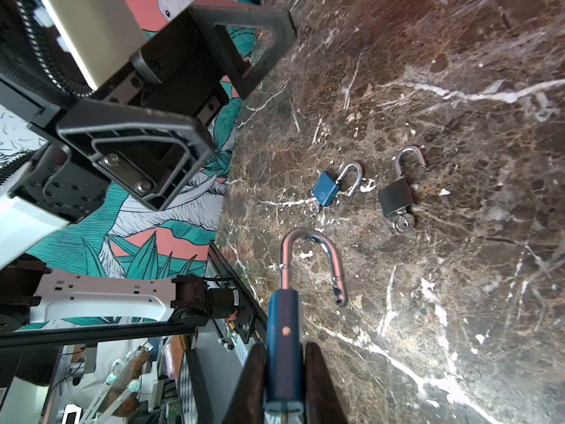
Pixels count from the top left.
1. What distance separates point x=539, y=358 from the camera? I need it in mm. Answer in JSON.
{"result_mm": 150}
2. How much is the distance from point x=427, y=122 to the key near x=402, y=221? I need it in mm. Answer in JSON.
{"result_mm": 95}
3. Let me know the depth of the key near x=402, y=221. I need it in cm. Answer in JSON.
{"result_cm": 23.6}
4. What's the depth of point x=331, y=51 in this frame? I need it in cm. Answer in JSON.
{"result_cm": 38.8}
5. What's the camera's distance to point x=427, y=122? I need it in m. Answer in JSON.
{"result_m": 0.237}
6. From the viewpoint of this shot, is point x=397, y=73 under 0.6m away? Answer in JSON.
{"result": true}
